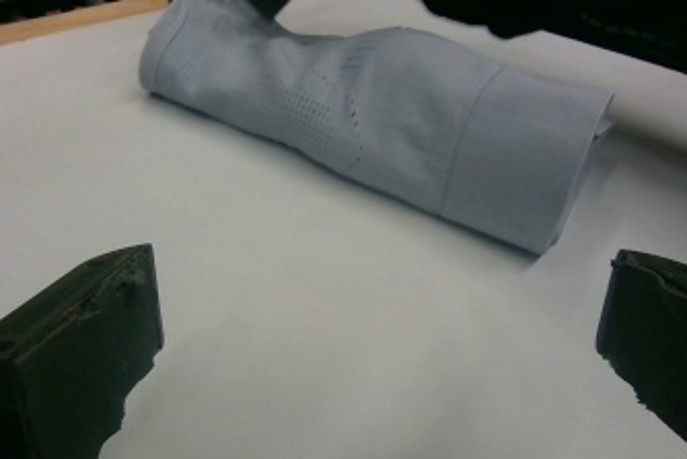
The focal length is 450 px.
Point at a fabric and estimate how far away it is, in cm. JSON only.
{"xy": [459, 134], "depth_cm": 22.6}
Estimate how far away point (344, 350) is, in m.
0.180
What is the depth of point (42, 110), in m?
0.285
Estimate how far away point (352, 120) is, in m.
0.242
